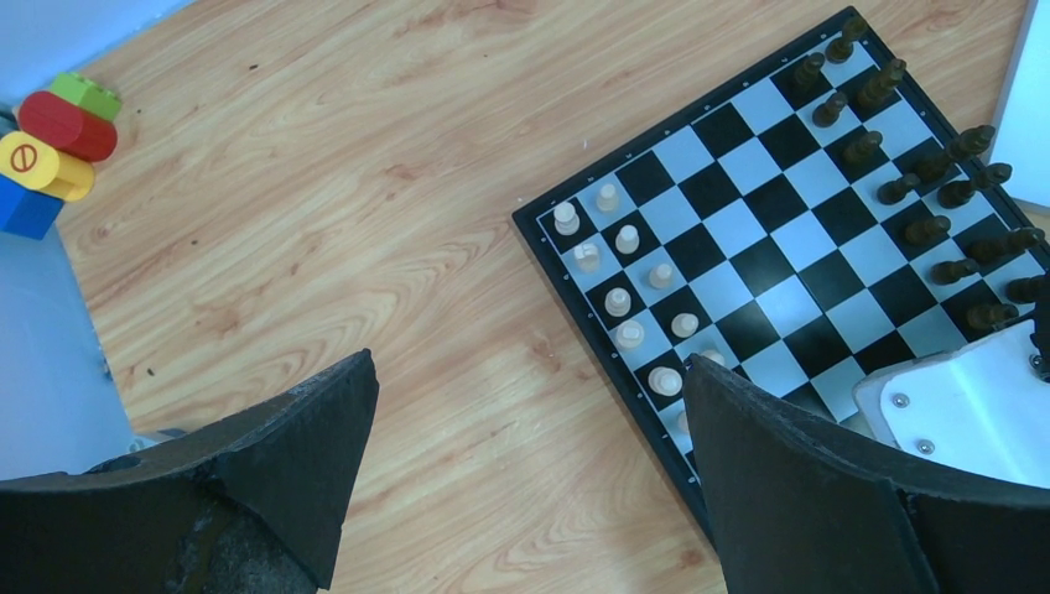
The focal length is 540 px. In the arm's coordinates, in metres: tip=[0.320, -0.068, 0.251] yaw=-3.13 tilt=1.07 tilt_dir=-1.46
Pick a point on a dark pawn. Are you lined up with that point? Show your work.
Dark pawn: pixel (894, 188)
Going straight down, the gripper lands at: (585, 381)
Gap right in the picture ≈ 0.200 m
Gap up in the picture ≈ 0.124 m
Picture right, in the arm's axes = (cos(yaw), sin(yaw)) = (cos(-3.13), sin(-3.13)) = (-1.000, -0.012)
Picture up, in the arm's axes = (-sin(yaw), cos(yaw)) = (0.012, -1.000)
Move = gap right × picture right + gap up × picture up = 0.200 × (-1.000, -0.012) + 0.124 × (0.012, -1.000) = (-0.199, -0.126) m
Target = tip + move = (0.320, -0.068) + (-0.199, -0.126) = (0.121, -0.194) m
Length of the move = √((-0.199)² + (-0.126)²) = 0.236 m
Lined up (within 0.02 m)? 0.236 ≥ 0.02, so no
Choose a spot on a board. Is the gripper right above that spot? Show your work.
Board: pixel (815, 300)
Going straight down, the gripper lands at: (585, 381)
Gap right in the picture ≈ 0.154 m
Gap up in the picture ≈ 0.054 m
Picture right, in the arm's axes = (cos(yaw), sin(yaw)) = (cos(-3.13), sin(-3.13)) = (-1.000, -0.012)
Picture up, in the arm's axes = (-sin(yaw), cos(yaw)) = (0.012, -1.000)
Move = gap right × picture right + gap up × picture up = 0.154 × (-1.000, -0.012) + 0.054 × (0.012, -1.000) = (-0.153, -0.056) m
Target = tip + move = (0.320, -0.068) + (-0.153, -0.056) = (0.167, -0.124) m
Length of the move = √((-0.153)² + (-0.056)²) = 0.163 m
Lined up (within 0.02 m)? 0.163 ≥ 0.02, so no
